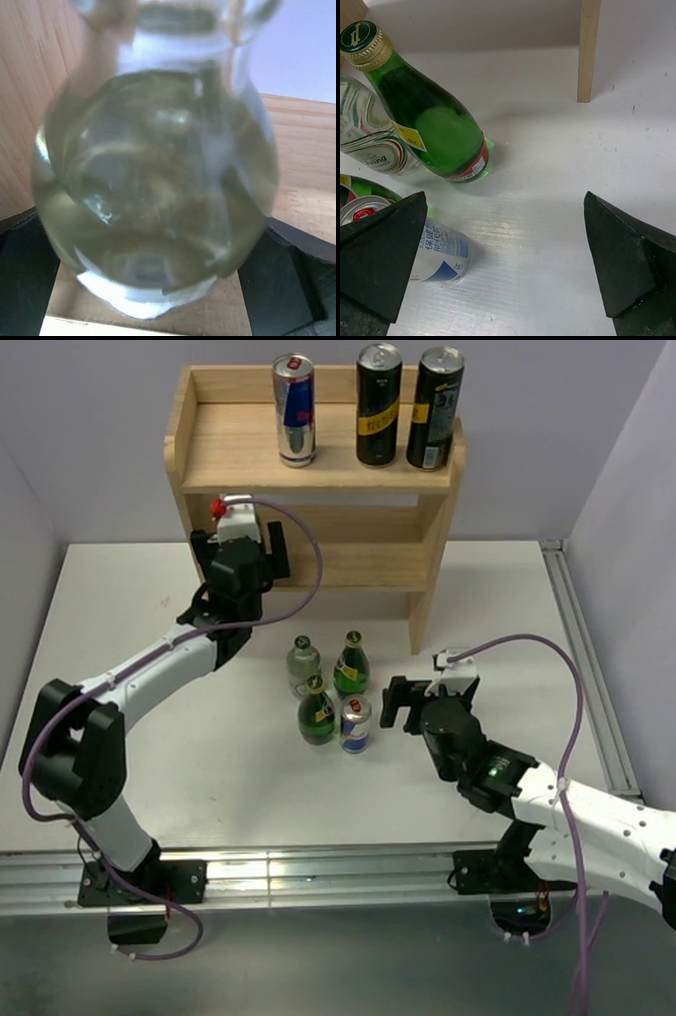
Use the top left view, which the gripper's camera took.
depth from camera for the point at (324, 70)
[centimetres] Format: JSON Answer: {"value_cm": 23.5}
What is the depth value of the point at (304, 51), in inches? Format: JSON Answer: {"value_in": 9.0}
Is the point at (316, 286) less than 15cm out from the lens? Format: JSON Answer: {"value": true}
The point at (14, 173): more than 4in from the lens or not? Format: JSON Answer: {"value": true}
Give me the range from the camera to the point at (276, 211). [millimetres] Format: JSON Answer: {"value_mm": 189}
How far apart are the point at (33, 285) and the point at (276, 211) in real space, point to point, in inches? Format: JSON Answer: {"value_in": 6.0}
